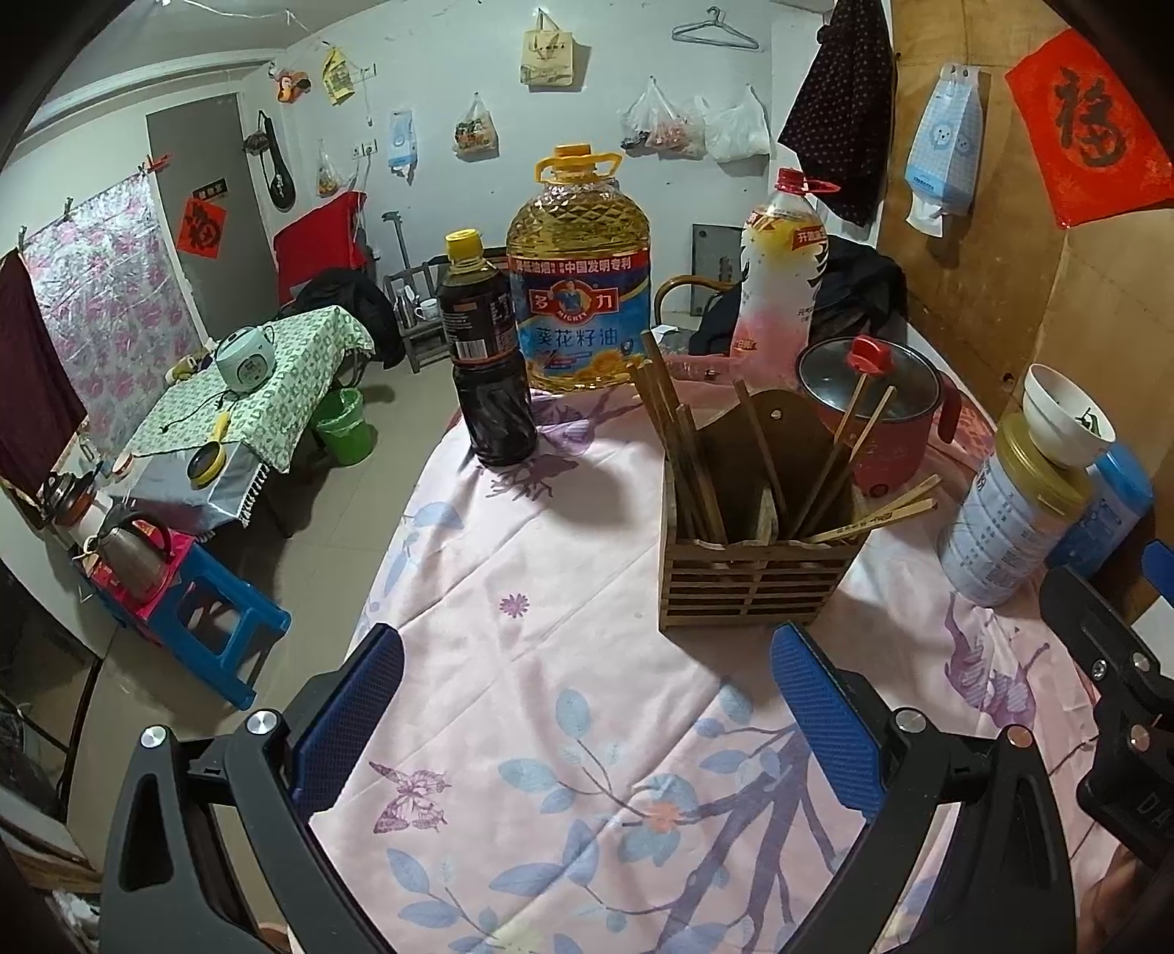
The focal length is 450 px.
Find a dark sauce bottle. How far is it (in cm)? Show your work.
Pixel: (489, 360)
Endpoints: (450, 356), (519, 342)
Span in pixels = √((519 - 450)² + (356 - 342)²) = 70 px
True span ≈ 7.1 cm
Distance from the camera = focal length × true span / span in pixels = 450 × 7.1 / 70 = 45.6 cm
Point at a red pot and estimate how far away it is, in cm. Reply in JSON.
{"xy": [897, 450], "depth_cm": 37.5}
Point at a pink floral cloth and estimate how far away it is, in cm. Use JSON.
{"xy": [558, 588], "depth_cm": 40.5}
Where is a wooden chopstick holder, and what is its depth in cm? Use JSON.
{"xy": [756, 573], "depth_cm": 30.3}
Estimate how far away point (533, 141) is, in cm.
176.7
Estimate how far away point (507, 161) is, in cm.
184.8
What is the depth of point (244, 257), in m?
1.818
